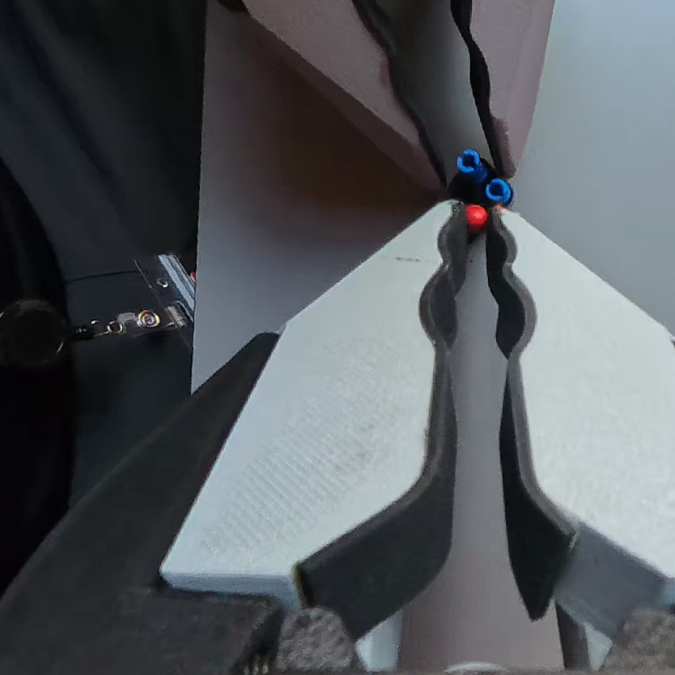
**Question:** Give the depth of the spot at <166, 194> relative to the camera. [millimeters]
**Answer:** 345 millimeters

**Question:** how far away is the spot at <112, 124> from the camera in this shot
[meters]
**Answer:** 0.337 meters

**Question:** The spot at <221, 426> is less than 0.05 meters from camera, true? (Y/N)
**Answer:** N

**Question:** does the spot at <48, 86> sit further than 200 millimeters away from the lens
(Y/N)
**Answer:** Y

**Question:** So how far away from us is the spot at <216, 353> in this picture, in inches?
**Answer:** 7.7 inches

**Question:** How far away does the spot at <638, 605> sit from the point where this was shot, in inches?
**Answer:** 2.5 inches

